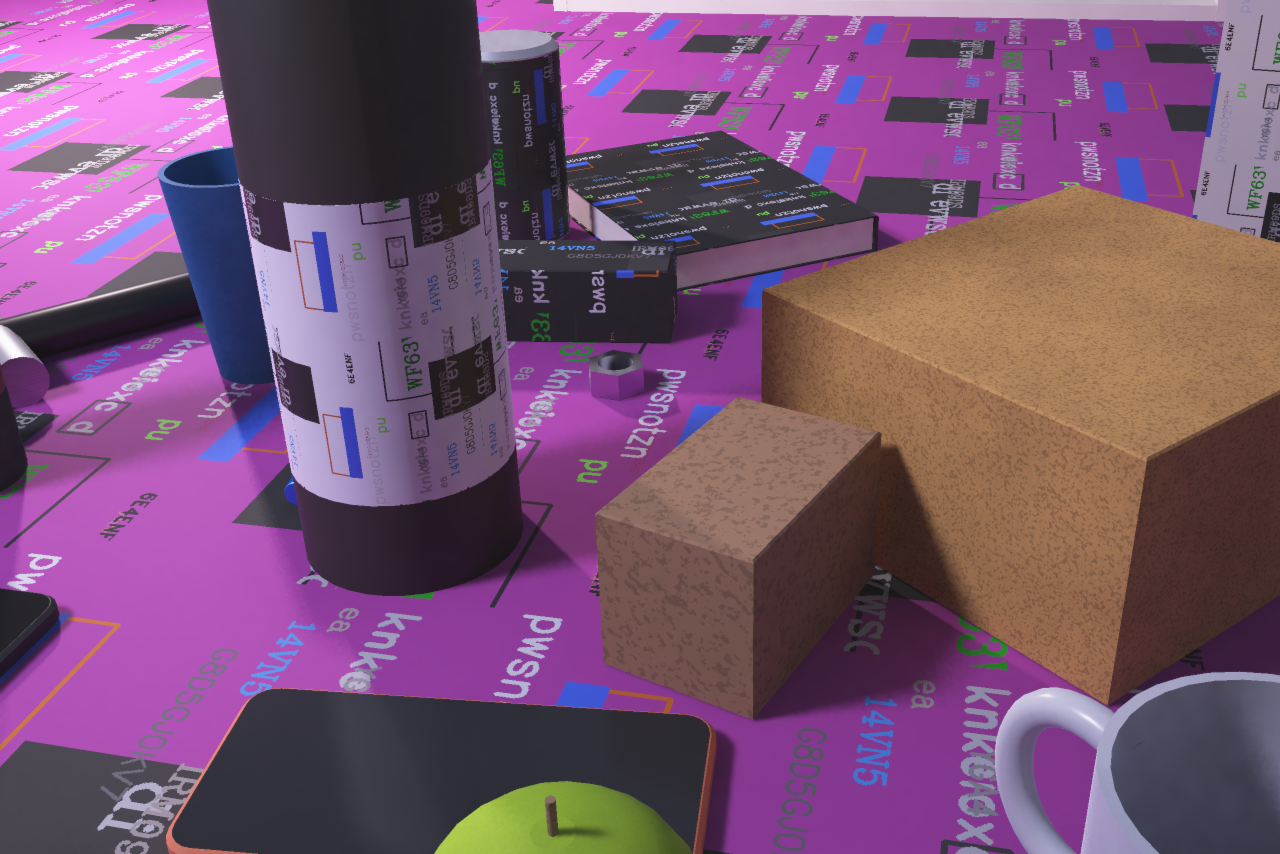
Query: How far is the spot at 350,247 away from the box at 738,552? (in millimetres) Digits only.
Result: 163
Query: Next: the can at 526,134 or the nut at 616,375, which is closer to the camera?
Result: nut
Query: At what distance from the camera does the book at 715,207 appear? (in millimetres) Digits only.
Result: 828
Query: Estimate the distance that separates the can at 526,134 and the spot at 601,162. (in millimetres) Digits only.
Result: 125
Query: Next: the box at 738,552 or the spot at 601,162, which is closer to the camera?
Result: box at 738,552
Query: Please identify which of the spot at 350,247 and the spot at 694,69 is nearest the camera.
Result: spot at 350,247
